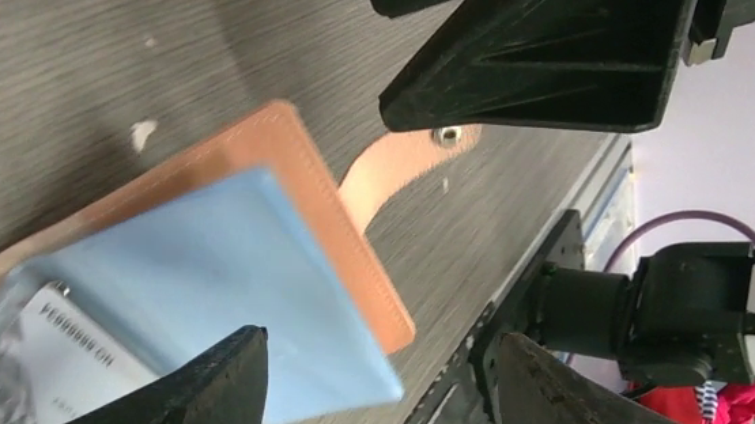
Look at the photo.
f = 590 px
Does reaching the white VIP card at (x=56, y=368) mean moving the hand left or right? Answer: Left, judging by the image.
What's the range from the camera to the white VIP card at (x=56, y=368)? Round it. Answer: Around 14 centimeters.
